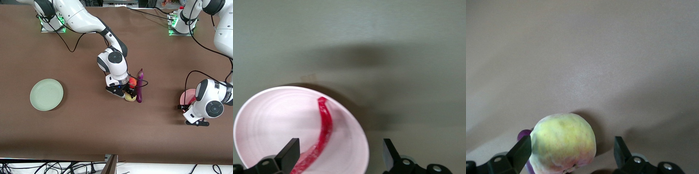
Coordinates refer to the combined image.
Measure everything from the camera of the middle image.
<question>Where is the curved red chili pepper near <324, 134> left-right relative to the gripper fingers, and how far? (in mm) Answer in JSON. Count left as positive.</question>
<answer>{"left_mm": 28}</answer>
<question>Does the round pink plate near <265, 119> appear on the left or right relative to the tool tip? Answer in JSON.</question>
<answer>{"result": "left"}</answer>
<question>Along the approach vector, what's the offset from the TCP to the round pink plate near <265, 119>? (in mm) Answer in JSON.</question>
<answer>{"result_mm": 48}</answer>
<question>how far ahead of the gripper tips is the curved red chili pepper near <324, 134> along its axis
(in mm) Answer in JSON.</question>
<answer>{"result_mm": 43}</answer>
